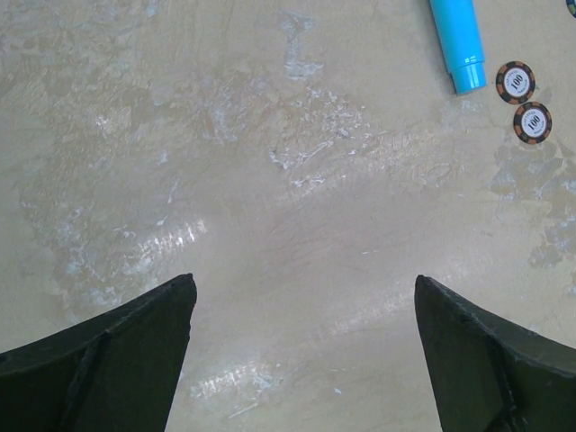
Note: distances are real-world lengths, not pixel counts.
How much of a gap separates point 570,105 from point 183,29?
0.361 metres

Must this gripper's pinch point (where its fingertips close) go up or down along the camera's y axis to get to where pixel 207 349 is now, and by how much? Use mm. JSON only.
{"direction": "down", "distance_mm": 85}

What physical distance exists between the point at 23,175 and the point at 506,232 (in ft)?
1.342

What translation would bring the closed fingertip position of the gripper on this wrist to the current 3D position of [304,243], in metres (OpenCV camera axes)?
(0.008, -0.002, 0.182)

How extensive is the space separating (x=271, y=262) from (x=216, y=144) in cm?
10.7

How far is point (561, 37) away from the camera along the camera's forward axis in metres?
0.346

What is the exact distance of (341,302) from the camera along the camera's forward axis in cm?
33.4

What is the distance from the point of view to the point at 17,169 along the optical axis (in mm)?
311

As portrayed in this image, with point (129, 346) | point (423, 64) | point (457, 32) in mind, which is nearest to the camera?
point (129, 346)

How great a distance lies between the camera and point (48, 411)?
0.236 ft

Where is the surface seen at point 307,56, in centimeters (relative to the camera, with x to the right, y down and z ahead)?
(1.7, -13.5, 32.7)

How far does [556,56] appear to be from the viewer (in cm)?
34.6

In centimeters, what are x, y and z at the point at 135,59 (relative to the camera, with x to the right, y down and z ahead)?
(-11.9, -12.2, 31.5)

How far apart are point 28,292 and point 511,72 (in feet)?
1.475

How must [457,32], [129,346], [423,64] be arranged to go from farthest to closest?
[423,64] → [457,32] → [129,346]

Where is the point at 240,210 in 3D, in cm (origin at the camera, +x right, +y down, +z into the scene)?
(-3.8, -0.5, 32.5)

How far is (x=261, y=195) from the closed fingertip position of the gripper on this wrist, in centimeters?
18.5

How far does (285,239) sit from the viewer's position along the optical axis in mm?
329

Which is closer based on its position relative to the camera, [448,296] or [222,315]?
[448,296]

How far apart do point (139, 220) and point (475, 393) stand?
286mm

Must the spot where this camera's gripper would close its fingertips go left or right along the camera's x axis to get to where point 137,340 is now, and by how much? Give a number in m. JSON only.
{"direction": "left", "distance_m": 0.046}

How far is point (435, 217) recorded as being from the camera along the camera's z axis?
33.9 centimetres

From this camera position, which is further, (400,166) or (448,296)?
(400,166)

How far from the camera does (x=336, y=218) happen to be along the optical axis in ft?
1.089

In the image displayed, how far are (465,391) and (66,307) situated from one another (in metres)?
0.312

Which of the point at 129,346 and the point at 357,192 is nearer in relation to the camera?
the point at 129,346

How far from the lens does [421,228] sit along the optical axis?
0.339 metres
